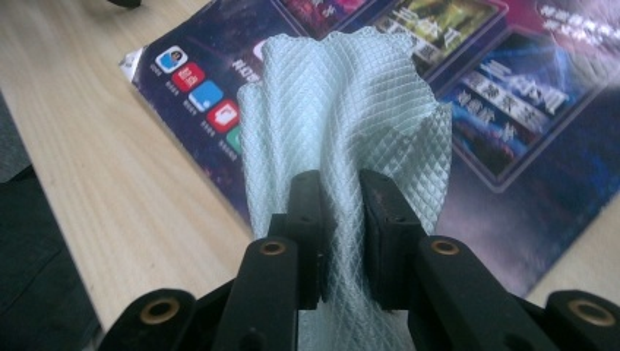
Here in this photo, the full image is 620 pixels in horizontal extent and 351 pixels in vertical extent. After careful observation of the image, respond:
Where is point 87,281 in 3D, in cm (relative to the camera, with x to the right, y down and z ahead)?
(-9.1, 4.3, 12.8)

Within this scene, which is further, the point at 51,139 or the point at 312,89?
the point at 51,139

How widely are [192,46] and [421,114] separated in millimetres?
114

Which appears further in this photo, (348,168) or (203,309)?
(348,168)

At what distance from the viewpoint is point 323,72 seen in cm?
10.5

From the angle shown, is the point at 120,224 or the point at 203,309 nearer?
the point at 203,309

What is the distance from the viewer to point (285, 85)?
0.10 meters

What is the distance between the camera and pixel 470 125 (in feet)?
0.39

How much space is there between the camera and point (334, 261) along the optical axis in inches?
3.16

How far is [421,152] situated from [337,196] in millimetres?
31

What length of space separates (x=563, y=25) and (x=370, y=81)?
97 millimetres

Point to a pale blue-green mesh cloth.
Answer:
(344, 125)

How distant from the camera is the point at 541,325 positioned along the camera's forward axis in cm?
5.7

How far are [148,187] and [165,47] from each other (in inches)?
2.73

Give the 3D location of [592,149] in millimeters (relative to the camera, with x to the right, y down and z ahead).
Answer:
(98, -9, 109)

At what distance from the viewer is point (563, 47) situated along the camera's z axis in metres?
0.12

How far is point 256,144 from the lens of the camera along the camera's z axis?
101 mm

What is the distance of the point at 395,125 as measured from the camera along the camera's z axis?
0.323 ft
